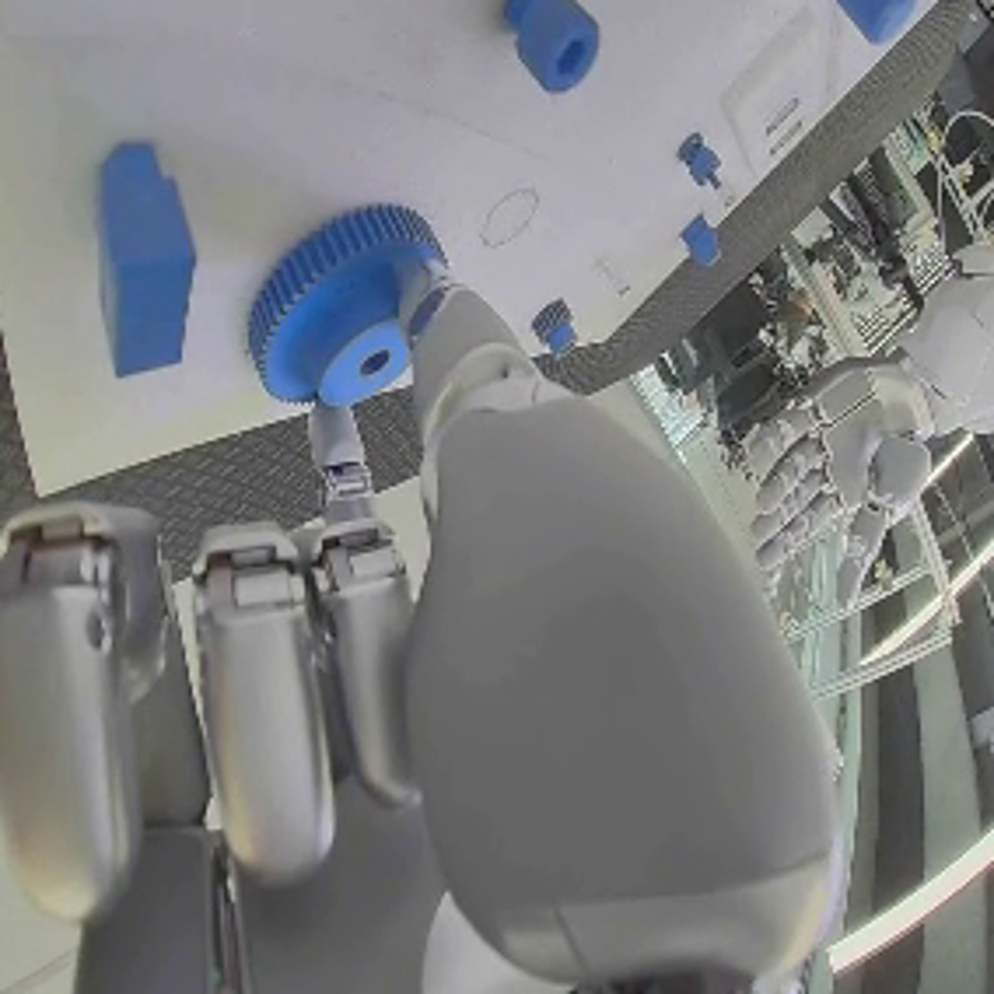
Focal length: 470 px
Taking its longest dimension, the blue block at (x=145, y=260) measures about 3.0 cm.
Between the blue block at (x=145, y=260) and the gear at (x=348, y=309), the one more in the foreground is the blue block.
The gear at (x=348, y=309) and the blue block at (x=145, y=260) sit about 6.4 cm from each other.
